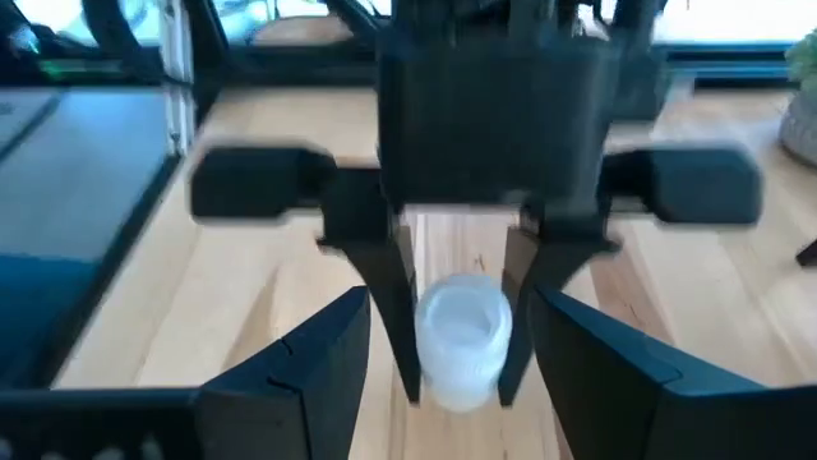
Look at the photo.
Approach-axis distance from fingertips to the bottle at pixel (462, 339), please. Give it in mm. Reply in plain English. The approach depth from the fingertips to the bottle at pixel (462, 339) is about 17 mm.
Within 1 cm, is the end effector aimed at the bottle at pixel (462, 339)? No.
